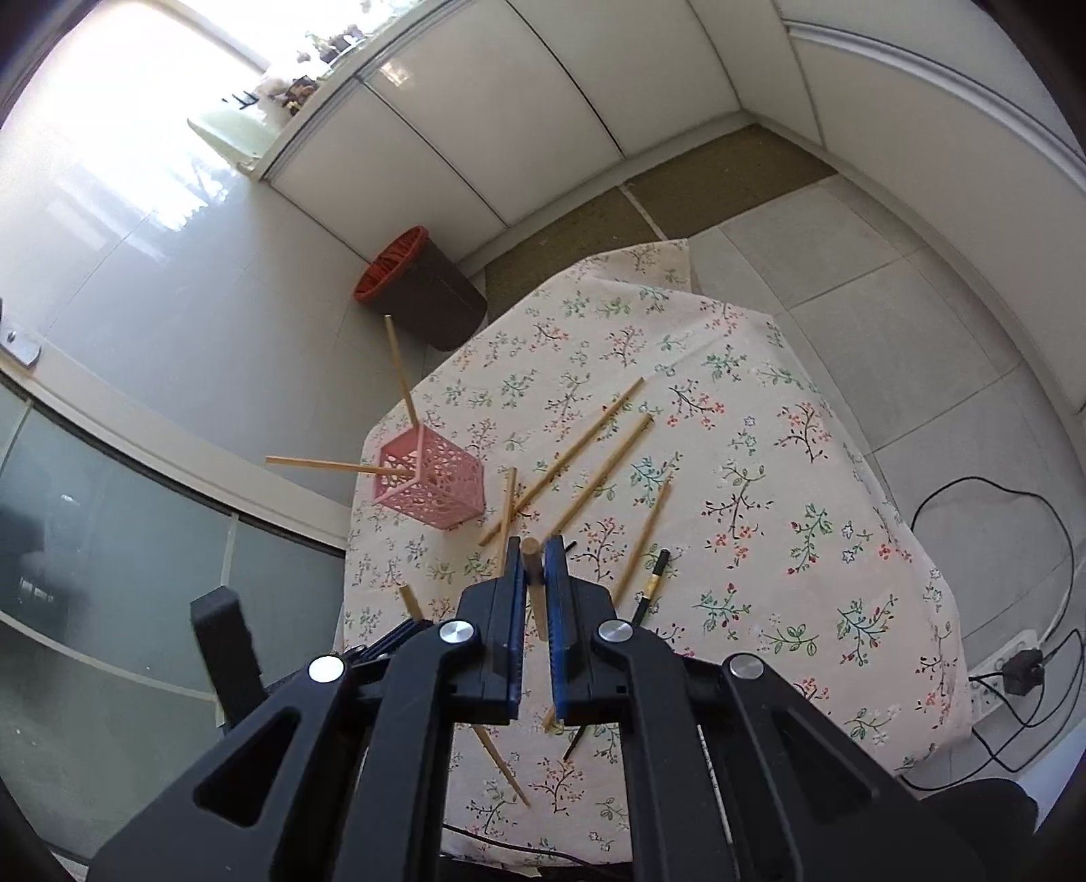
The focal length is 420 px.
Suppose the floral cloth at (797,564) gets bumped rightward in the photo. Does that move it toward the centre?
no

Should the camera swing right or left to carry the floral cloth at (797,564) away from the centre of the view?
left

